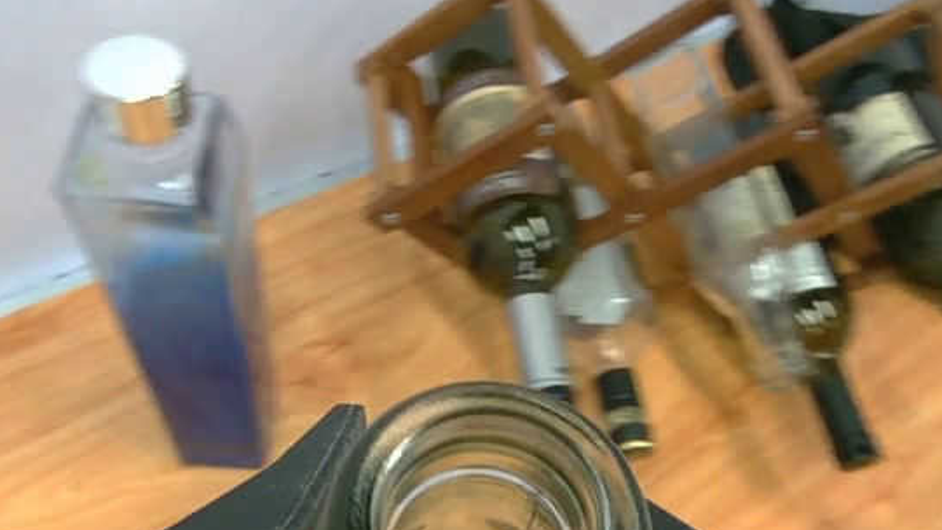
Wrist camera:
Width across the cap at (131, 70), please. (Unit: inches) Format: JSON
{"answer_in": 1.3}
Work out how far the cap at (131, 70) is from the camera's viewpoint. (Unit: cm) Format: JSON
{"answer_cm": 26.0}
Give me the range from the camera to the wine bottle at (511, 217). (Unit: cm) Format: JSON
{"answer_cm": 42.6}
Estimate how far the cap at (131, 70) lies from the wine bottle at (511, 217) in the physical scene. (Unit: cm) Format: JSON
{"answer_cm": 22.1}
